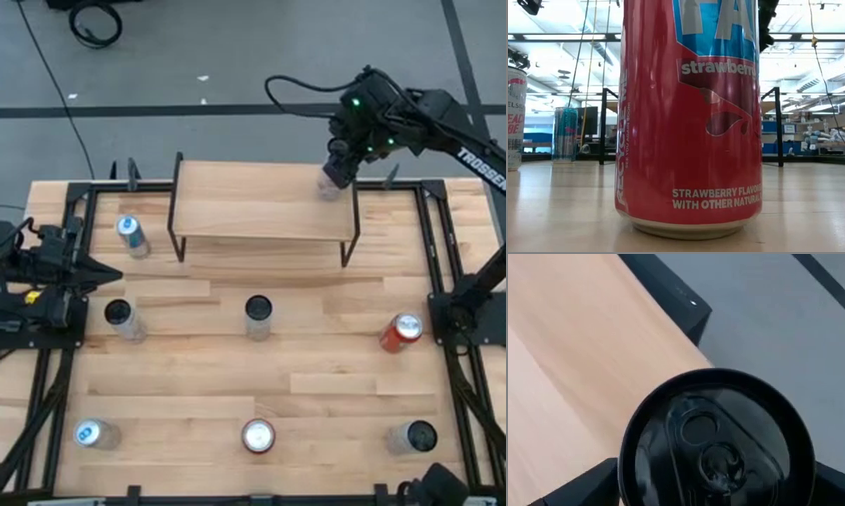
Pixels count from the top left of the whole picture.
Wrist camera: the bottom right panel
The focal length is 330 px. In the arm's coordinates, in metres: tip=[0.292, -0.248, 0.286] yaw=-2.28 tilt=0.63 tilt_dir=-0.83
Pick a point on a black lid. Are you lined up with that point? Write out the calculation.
Black lid: at (712, 467)
Going straight down, the gripper lands at: (711, 469)
Error right in the picture ~ -0.004 m
Error up in the picture ~ -0.002 m
Picture right, in the arm's axes = (cos(yaw), sin(yaw)) = (cos(-2.28), sin(-2.28)) = (-0.651, -0.759)
Picture up, in the arm's axes = (-sin(yaw), cos(yaw)) = (0.759, -0.651)
Move = error right * picture right + error up * picture up = -0.004 * (-0.651, -0.759) + (-0.002) * (0.759, -0.651) = (0.001, 0.004) m
New position = tip + move = (0.292, -0.248) + (0.001, 0.004) = (0.293, -0.244) m
Length of the move = sqrt(0.001**2 + 0.004**2) = 0.004 m
Lined up (within 0.02 m)? 0.004 < 0.02, so yes
